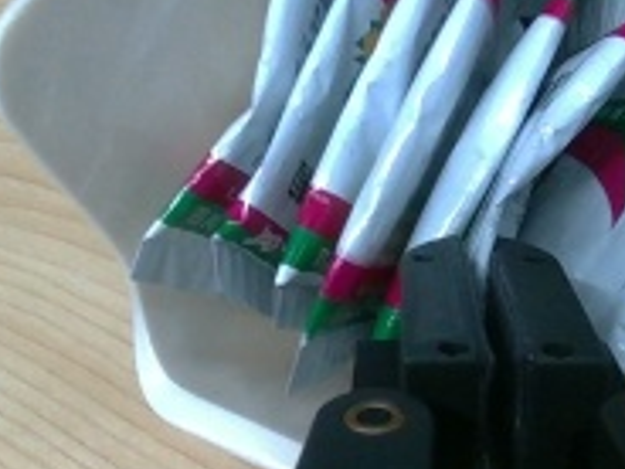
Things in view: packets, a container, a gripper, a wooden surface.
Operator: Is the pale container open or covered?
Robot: The container is open.
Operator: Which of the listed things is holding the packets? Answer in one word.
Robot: Container
Operator: please estimate depth for the sachets @ [480, 117]
I need it in mm.
Robot: roughly 118 mm
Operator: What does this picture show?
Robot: A black gripper is in front of a pale container on a wooden surface, with several white packets with pink and green bands inside it.
